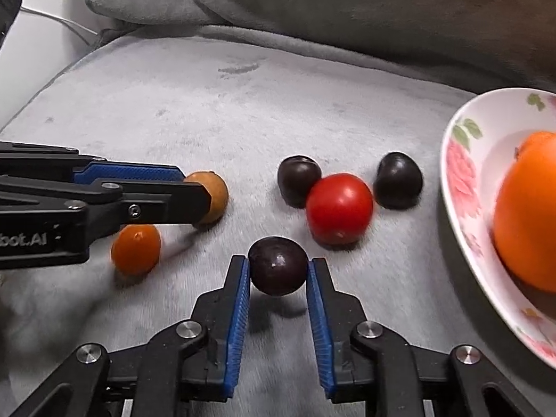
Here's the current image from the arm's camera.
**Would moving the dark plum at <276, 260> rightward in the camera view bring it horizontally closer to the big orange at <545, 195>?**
yes

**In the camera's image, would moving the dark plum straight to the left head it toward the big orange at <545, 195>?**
no

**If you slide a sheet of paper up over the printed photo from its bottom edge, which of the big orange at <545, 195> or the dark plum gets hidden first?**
the dark plum

